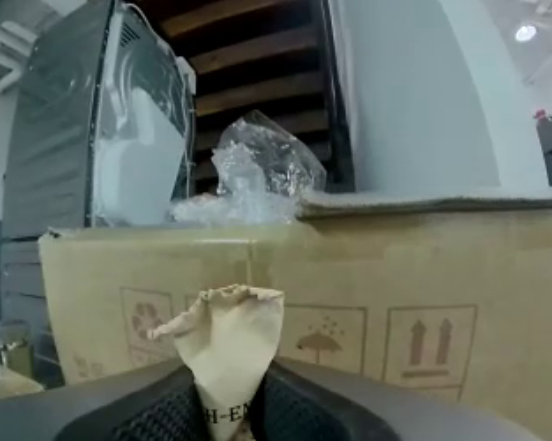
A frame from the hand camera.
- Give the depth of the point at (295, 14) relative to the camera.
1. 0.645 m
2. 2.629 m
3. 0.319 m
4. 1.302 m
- 4
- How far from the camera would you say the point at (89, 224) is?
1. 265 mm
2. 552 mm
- 2
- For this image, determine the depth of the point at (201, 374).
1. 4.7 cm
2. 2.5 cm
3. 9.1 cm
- 3
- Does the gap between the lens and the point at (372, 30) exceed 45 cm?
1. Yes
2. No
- 1
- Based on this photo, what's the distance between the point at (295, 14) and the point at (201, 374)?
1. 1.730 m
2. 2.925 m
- 1
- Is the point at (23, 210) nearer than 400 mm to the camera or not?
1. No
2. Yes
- 1
